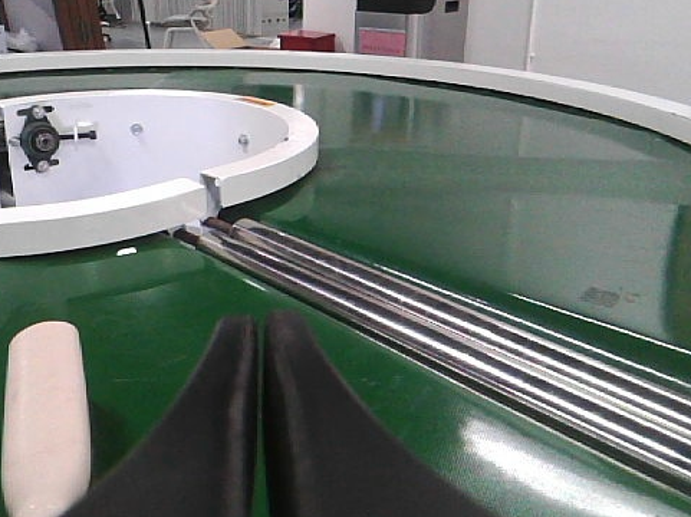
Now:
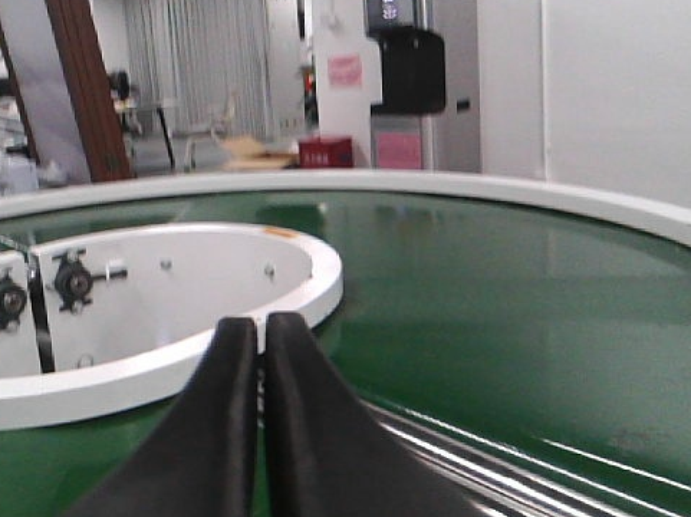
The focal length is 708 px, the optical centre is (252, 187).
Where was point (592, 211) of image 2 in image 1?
[576, 100]
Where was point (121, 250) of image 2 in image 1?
[90, 110]
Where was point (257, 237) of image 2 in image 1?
[233, 104]
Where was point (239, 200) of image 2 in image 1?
[216, 75]
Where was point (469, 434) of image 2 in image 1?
[436, 287]
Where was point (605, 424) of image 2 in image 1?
[574, 283]
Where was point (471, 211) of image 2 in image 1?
[453, 96]
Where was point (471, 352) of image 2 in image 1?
[444, 216]
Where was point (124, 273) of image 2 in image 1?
[93, 134]
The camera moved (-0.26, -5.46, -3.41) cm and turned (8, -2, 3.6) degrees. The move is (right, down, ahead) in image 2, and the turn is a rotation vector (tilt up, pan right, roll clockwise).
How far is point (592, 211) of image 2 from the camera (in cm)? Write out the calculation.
In image 1: (576, 100)
Lens distortion: small
With the camera's turn undone = (576, 100) rotated by (-8, 2, -3.6) degrees = (600, 178)
Shift in y = 178 - 211 = -33 px
Pixels from centre = 178 - 187 = -9 px
Depth = (focal length * move down - pixels from centre * move ahead) / shift = (708 * (-5.46) - (-9) * (-3.41)) / (-33) = (-3865.68 - 30.69) / (-33) = -3896.37 / (-33) = 118.1 cm
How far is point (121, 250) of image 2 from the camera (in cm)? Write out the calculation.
In image 1: (90, 110)
Lens distortion: small
With the camera's turn undone = (90, 110) rotated by (-8, 2, -3.6) degrees = (115, 219)
Shift in y = 219 - 250 = -31 px
Pixels from centre = 219 - 187 = 32 px
Depth = (focal length * move down - pixels from centre * move ahead) / shift = (708 * (-5.46) - 32 * (-3.41)) / (-31) = (-3865.68 - (-109.12)) / (-31) = -3756.56 / (-31) = 121.2 cm
